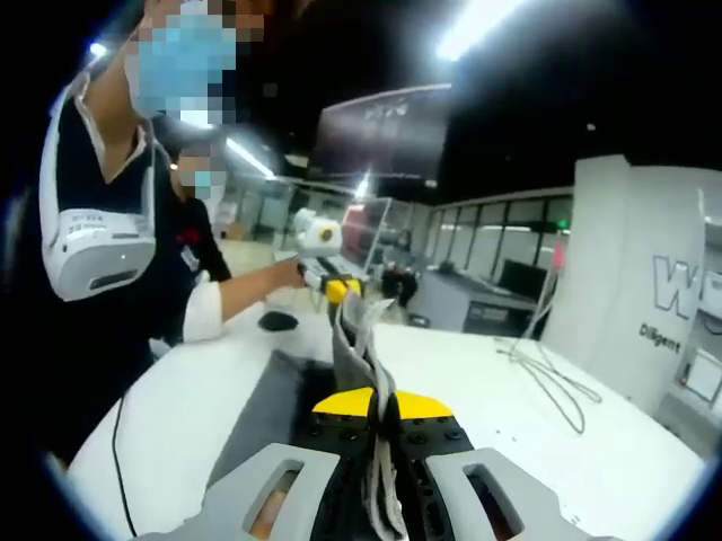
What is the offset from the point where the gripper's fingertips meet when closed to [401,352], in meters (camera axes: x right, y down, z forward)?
(0.053, 0.121, 0.449)

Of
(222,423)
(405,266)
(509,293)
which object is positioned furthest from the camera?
(405,266)

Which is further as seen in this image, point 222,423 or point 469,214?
point 469,214

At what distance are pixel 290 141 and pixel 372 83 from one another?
2.466 metres

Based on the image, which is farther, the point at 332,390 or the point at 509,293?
the point at 509,293

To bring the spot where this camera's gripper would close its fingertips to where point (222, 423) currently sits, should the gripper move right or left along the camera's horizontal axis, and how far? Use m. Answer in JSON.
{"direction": "left", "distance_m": 0.206}

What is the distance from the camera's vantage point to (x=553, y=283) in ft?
6.911

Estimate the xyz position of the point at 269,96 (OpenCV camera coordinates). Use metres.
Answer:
(-1.446, -2.520, 2.297)

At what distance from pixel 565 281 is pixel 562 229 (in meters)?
1.375

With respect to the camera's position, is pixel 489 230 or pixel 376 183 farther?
pixel 489 230

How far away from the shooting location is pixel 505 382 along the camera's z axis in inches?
19.28

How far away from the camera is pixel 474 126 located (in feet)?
7.873

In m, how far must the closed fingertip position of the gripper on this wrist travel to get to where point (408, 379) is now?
0.362

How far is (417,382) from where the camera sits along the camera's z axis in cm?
44.6

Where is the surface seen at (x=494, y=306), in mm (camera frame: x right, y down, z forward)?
(1202, 250, 2203)

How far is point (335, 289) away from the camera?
348 mm

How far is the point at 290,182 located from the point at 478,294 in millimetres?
4902

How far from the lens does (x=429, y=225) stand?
649.4 cm

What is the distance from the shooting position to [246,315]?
1.825 feet

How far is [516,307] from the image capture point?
2.244 metres

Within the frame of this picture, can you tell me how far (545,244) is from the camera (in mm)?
3156

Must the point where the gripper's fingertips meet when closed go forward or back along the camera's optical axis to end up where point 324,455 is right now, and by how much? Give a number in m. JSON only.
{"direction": "back", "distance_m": 0.071}

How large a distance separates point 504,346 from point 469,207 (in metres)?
5.394

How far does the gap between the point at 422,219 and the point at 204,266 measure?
20.056ft

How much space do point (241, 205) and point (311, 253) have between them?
5798 mm

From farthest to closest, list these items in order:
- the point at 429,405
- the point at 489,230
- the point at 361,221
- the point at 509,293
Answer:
the point at 489,230 > the point at 509,293 > the point at 361,221 > the point at 429,405

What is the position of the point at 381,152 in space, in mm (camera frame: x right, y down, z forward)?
(21, -403, 675)
